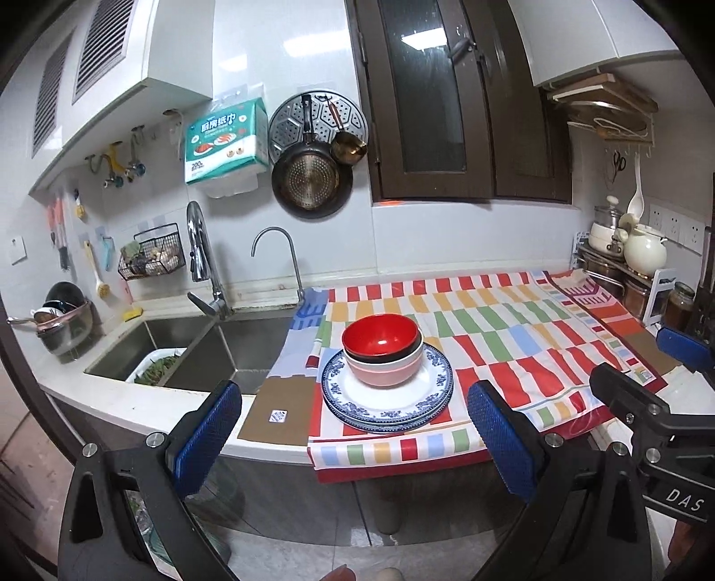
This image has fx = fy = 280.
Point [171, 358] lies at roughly 80.7 centimetres from the camera.
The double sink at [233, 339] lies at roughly 82.1 centimetres from the camera.
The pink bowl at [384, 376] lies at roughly 39.9 centimetres from the camera.
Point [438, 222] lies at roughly 76.2 centimetres from the camera.
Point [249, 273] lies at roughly 85.8 centimetres from the camera.
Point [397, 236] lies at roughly 78.8 centimetres from the camera.
